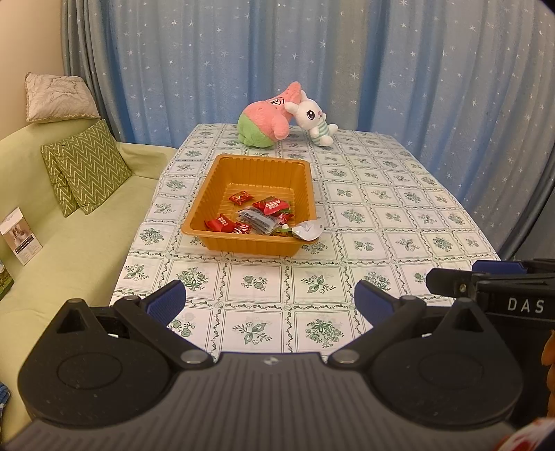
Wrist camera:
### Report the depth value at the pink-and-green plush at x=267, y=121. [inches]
Around 27.7 in

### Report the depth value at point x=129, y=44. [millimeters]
Around 968 mm

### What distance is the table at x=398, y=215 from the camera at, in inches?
Around 21.6 in

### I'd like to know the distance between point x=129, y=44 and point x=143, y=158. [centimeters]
Around 64.6 cm

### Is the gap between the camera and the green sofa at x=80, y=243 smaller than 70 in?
Yes

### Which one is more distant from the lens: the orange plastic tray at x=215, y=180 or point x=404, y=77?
Point x=404, y=77

